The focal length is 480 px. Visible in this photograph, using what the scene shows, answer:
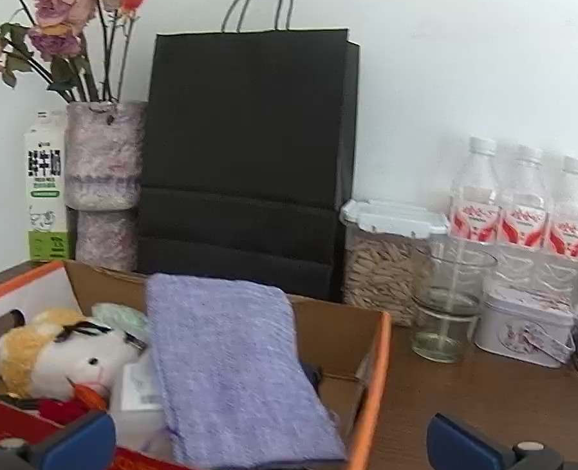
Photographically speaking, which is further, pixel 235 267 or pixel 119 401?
pixel 235 267

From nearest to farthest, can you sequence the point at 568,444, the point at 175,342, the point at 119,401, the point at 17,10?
the point at 119,401 < the point at 175,342 < the point at 568,444 < the point at 17,10

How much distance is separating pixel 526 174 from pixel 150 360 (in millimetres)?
483

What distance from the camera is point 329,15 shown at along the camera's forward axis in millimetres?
599

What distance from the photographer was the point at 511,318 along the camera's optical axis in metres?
0.48

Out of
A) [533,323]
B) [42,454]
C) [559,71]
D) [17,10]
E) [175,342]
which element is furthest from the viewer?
[17,10]

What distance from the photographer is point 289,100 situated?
0.52 metres

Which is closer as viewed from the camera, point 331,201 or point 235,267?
point 331,201

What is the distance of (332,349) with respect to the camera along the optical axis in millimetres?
409

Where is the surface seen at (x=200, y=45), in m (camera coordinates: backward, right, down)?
(-0.551, -0.105, -0.236)

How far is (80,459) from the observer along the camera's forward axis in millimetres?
94

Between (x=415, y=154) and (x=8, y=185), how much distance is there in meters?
0.73

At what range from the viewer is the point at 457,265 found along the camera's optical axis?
48.7 cm

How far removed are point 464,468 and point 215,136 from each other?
1.664ft

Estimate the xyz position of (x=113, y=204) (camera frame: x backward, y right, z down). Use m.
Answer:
(-0.612, -0.233, -0.045)

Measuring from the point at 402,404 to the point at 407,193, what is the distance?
316mm

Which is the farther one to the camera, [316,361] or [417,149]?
[417,149]

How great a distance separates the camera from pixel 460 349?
46.1 centimetres

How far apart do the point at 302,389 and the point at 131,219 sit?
1.510 feet

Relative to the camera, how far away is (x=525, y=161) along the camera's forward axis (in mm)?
537

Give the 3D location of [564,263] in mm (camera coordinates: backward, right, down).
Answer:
(-524, 342, 24)

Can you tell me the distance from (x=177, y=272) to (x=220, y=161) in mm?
153

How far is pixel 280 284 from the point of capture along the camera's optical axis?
56.2 cm
